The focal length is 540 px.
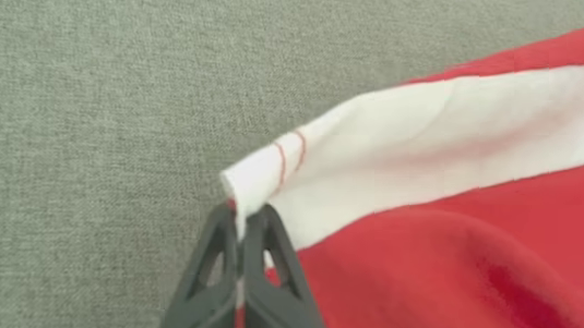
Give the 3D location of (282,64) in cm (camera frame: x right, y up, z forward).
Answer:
(-0.4, 3.6, 19.5)

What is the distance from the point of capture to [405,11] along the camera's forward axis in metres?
0.25

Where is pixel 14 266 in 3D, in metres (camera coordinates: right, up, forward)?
(-0.068, -0.025, 0.123)

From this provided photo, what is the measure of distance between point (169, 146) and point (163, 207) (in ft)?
0.07

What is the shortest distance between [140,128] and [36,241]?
0.149 ft

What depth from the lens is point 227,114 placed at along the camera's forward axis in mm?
172

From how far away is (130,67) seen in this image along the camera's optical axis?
16.5 cm

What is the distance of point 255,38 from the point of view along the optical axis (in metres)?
0.20

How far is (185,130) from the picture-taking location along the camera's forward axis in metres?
0.16

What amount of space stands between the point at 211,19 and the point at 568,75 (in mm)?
128

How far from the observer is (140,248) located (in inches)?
5.45

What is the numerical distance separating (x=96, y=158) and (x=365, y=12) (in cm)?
14.0

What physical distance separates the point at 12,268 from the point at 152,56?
8.1 centimetres

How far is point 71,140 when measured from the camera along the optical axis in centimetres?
14.5

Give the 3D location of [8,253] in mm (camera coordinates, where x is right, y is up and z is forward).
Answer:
(-70, -22, 124)

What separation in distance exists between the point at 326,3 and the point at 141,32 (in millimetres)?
87

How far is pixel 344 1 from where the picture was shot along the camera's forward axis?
0.23 meters

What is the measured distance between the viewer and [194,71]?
176 millimetres
